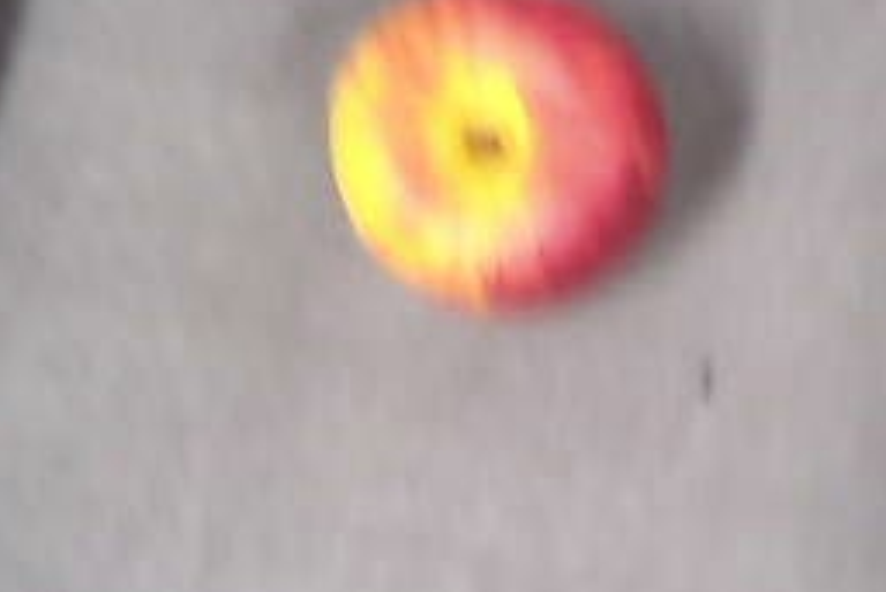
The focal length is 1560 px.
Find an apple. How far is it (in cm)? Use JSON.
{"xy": [496, 112], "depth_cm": 31.7}
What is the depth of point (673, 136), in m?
0.37
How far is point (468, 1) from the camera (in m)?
0.32
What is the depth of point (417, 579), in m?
0.36
